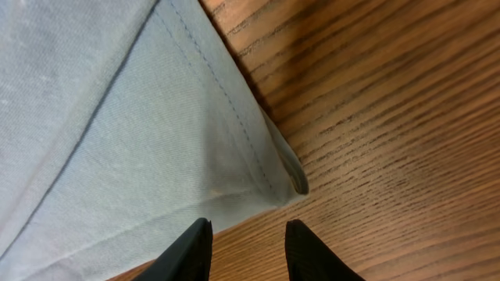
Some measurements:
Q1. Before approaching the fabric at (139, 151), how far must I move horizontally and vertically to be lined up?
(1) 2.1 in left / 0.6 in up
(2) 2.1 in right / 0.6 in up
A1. (1) 2.1 in left / 0.6 in up

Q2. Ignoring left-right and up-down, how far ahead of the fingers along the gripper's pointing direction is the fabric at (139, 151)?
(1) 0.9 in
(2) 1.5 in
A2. (2) 1.5 in

